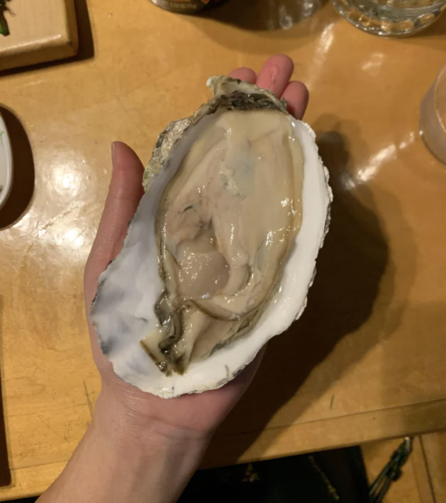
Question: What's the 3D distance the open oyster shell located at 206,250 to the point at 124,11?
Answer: 17.1cm

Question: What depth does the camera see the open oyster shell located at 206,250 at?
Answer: 34.0cm

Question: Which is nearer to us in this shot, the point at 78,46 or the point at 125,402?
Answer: the point at 125,402

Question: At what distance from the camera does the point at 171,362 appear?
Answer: 32.8cm

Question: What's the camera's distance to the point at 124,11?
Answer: 42.6cm

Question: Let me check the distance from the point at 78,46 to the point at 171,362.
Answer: 20.3cm

